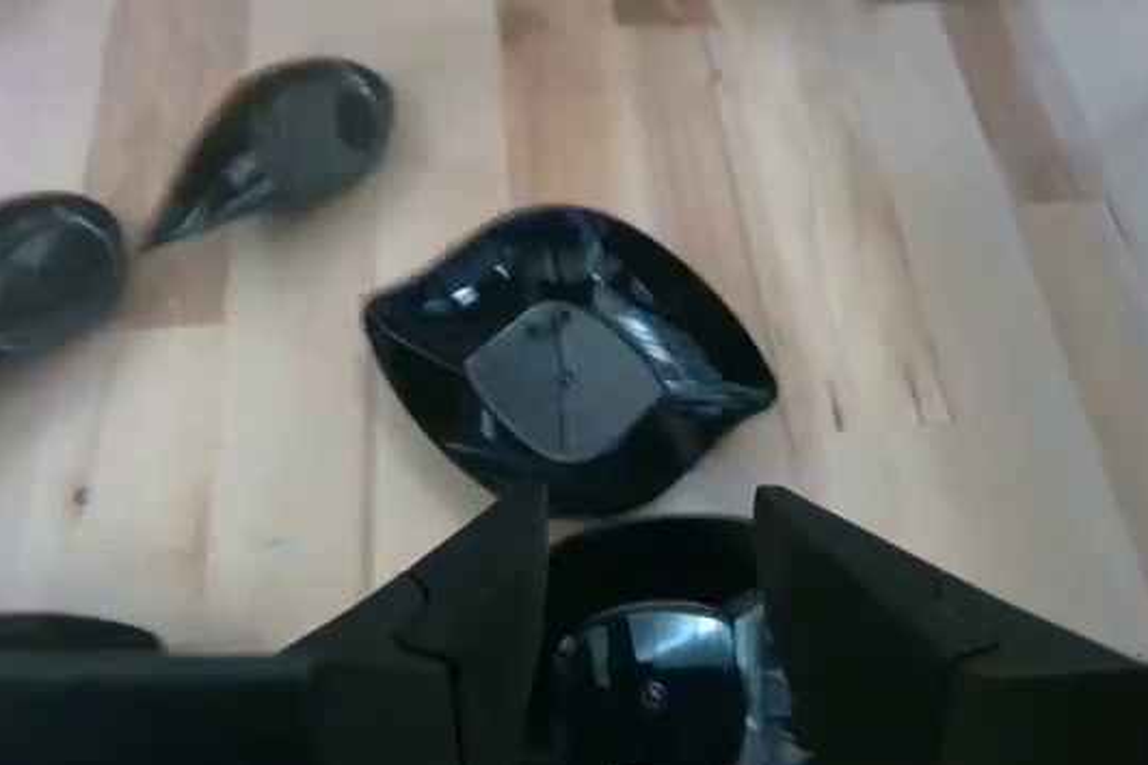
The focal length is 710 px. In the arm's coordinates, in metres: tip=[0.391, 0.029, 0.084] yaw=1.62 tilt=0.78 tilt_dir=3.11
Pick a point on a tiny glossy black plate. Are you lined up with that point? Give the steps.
Tiny glossy black plate: pixel (571, 359)
Going straight down, the gripper lands at: (613, 576)
Error right in the picture ≈ -0.010 m
Error up in the picture ≈ 0.057 m
Picture right, in the arm's axes = (cos(yaw), sin(yaw)) = (cos(1.62), sin(1.62)) = (-0.049, 0.999)
Picture up, in the arm's axes = (-sin(yaw), cos(yaw)) = (-0.999, -0.049)
Move = error right × picture right + error up × picture up = -0.010 × (-0.049, 0.999) + 0.057 × (-0.999, -0.049) = (-0.056, -0.013) m
New position = tip + move = (0.391, 0.029) + (-0.056, -0.013) = (0.335, 0.016) m
Length of the move = √((-0.056)² + (-0.013)²) = 0.057 m
Lined up (within 0.02 m)? 0.057 ≥ 0.02, so no
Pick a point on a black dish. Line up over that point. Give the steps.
Black dish: pixel (9, 282)
Going straight down, the gripper lands at: (613, 576)
Error right in the picture ≈ -0.169 m
Error up in the picture ≈ 0.080 m
Picture right, in the arm's axes = (cos(yaw), sin(yaw)) = (cos(1.62), sin(1.62)) = (-0.049, 0.999)
Picture up, in the arm's axes = (-sin(yaw), cos(yaw)) = (-0.999, -0.049)
Move = error right × picture right + error up × picture up = -0.169 × (-0.049, 0.999) + 0.080 × (-0.999, -0.049) = (-0.072, -0.173) m
New position = tip + move = (0.391, 0.029) + (-0.072, -0.173) = (0.319, -0.144) m
Length of the move = √((-0.072)² + (-0.173)²) = 0.187 m
Lined up already (within 0.02 m)? 0.187 ≥ 0.02, so no
